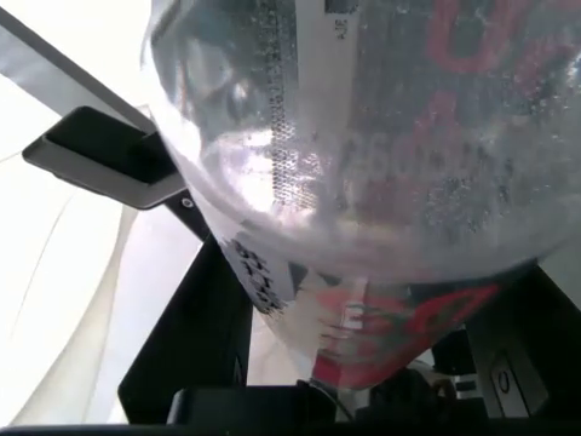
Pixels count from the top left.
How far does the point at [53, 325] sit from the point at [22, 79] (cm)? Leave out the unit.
84.0
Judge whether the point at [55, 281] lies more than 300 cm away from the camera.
No
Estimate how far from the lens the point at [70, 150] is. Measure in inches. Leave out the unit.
10.2
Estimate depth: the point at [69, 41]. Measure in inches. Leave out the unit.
52.6
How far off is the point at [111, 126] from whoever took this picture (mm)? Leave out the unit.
271
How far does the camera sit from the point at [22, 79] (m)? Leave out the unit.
1.346
